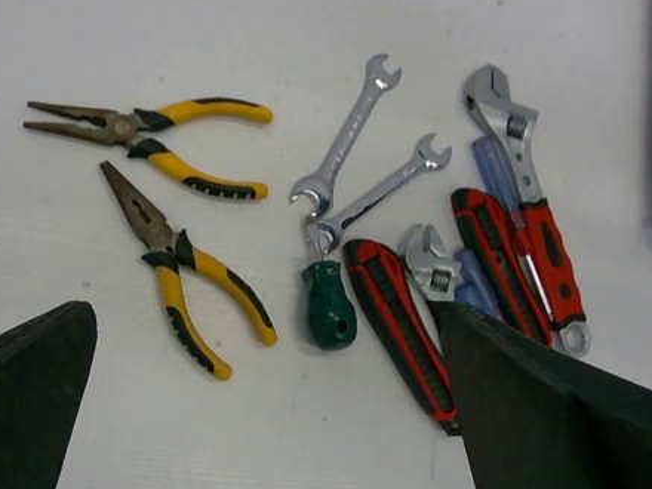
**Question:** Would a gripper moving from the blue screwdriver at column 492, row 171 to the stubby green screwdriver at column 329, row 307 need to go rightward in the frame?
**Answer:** no

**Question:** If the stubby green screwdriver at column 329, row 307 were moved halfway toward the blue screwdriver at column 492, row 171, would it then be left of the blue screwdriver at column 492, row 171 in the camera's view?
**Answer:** yes

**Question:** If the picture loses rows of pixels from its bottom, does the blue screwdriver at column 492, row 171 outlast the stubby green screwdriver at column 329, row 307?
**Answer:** yes

